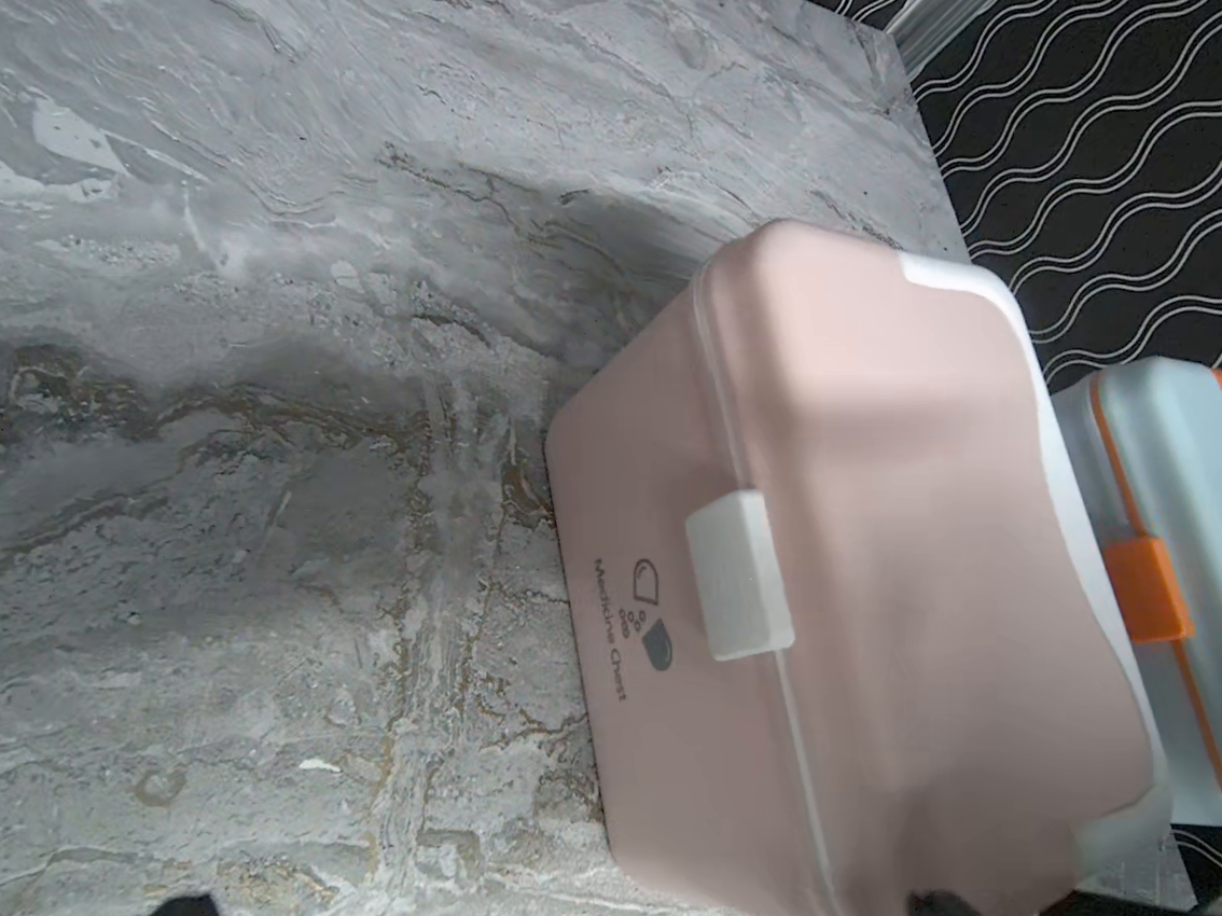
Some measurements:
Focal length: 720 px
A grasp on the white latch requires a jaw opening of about twenty-seven millimetres.
